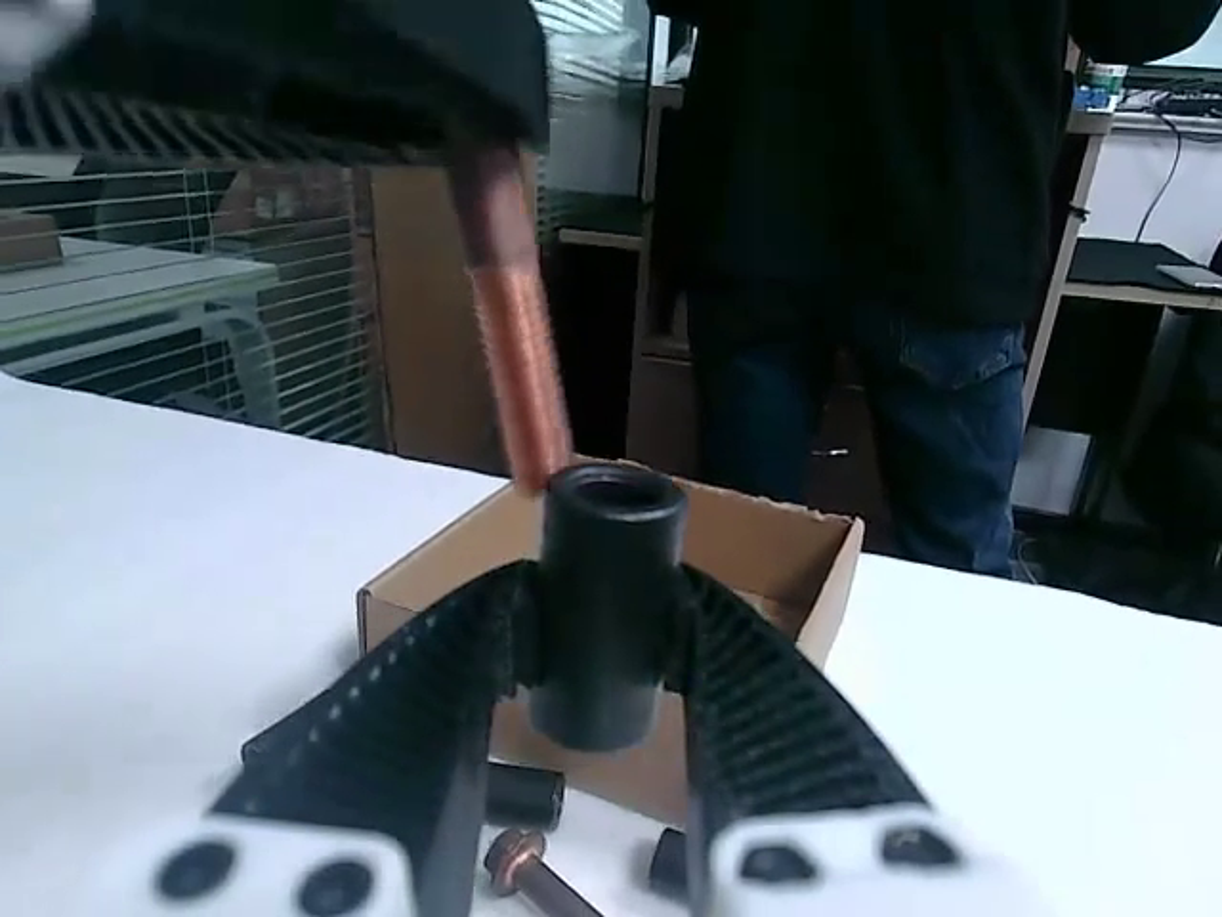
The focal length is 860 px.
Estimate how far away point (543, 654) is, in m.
0.131
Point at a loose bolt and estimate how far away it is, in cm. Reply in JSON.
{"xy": [518, 866], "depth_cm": 27.2}
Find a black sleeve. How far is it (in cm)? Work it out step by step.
Pixel: (611, 574)
Opposite edges: (596, 750), (622, 463)
Span in pixels = sqrt((622 - 596)^2 + (750 - 463)^2) = 288 px
True span: about 4.4 cm
Depth = focal length * true span / span in pixels = 860 * 4.4 / 288 = 13.1 cm
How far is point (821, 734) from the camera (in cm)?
9.5
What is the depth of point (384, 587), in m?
0.335
